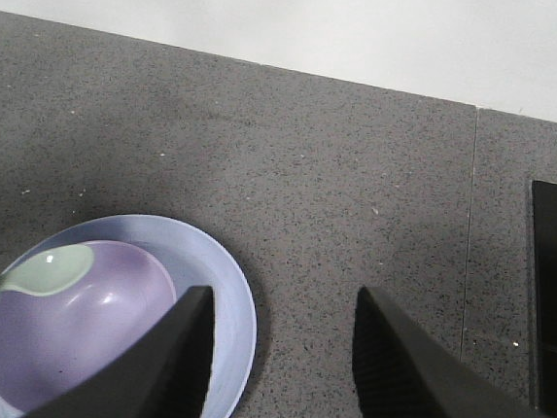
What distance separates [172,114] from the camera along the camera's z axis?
0.550 metres

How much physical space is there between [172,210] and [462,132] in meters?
0.328

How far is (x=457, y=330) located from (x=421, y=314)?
0.031 metres

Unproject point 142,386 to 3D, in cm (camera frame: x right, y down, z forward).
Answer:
(-2.0, 2.7, 7.4)

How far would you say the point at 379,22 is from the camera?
520mm

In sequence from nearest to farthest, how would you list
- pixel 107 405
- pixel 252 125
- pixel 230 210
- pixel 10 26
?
pixel 107 405 → pixel 230 210 → pixel 252 125 → pixel 10 26

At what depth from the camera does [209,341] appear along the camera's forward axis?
111 mm

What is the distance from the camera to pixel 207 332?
0.108 metres

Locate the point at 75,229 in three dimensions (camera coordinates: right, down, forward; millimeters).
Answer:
(-175, 18, 421)

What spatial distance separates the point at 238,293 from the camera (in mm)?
391

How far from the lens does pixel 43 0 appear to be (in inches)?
24.99

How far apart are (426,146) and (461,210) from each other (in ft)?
0.291

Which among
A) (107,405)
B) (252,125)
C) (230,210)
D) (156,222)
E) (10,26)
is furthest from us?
(10,26)

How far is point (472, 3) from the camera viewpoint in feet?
1.558

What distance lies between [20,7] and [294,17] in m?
0.385

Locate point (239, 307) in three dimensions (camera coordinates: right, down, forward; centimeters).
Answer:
(-3.1, 7.9, 38.7)

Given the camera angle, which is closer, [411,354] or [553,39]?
[411,354]

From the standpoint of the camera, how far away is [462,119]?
550 millimetres

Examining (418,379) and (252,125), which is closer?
(418,379)

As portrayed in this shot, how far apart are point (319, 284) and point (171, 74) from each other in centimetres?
33.4

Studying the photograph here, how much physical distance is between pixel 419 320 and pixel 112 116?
392mm

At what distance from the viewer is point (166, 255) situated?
0.425 metres

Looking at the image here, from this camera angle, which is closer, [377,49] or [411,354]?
[411,354]
